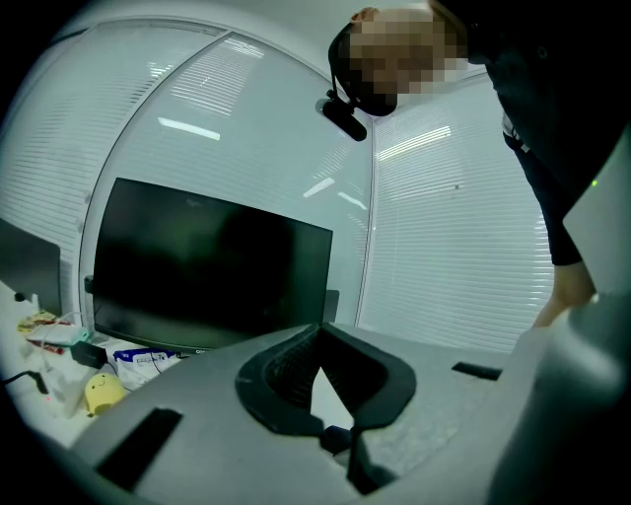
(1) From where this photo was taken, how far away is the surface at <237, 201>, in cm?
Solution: 46.2 centimeters
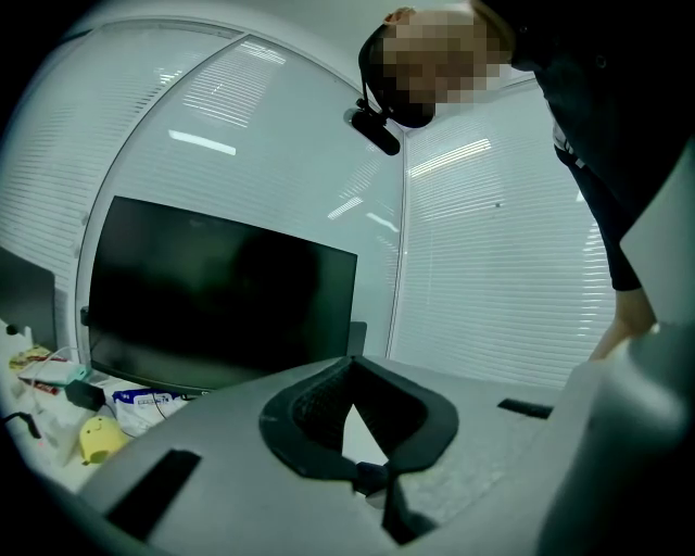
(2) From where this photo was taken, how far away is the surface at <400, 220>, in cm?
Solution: 85.6 centimeters
